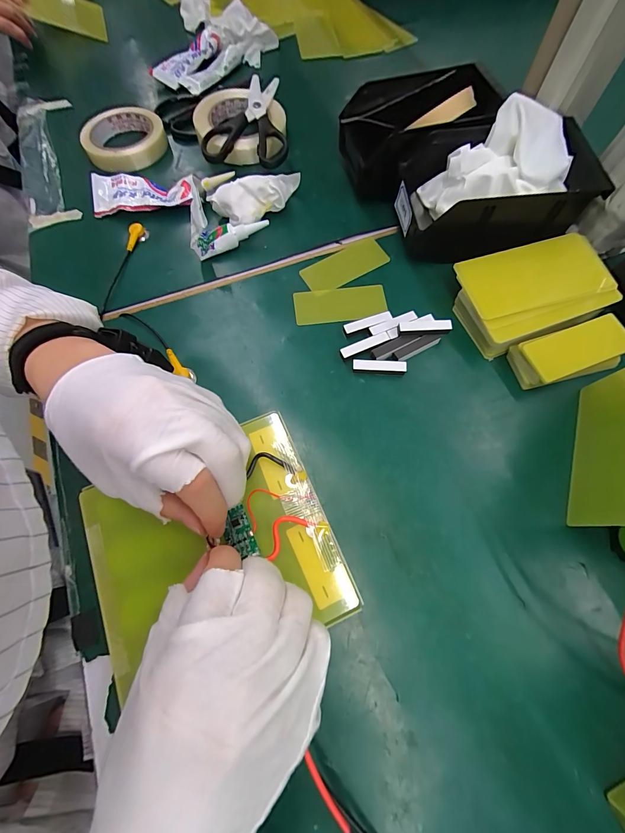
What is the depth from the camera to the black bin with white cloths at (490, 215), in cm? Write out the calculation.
Opposite edges: (394, 210), (598, 159)
Physical span across the view ≈ 22.0 cm
Span in pixels = √((598 − 394)² + (210 − 159)²) = 210 px
Focal length ≈ 340 px
Depth = focal length × physical span ÷ span in pixels = 340 × 22.0 ÷ 210 = 35.6 cm
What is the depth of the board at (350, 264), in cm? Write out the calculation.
Opposite edges: (306, 286), (381, 247)
Physical span across the view ≈ 9.5 cm
Span in pixels = √((381 − 306)² + (286 − 247)²) = 85 px
Depth = focal length × physical span ÷ span in pixels = 340 × 9.5 ÷ 85 = 38.0 cm
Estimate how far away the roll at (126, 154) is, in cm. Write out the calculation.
Opposite edges: (79, 138), (167, 138)
Physical span across the view ≈ 12.2 cm
Span in pixels = 167 − 79 = 88 px
Depth = focal length × physical span ÷ span in pixels = 340 × 12.2 ÷ 88 = 47.1 cm
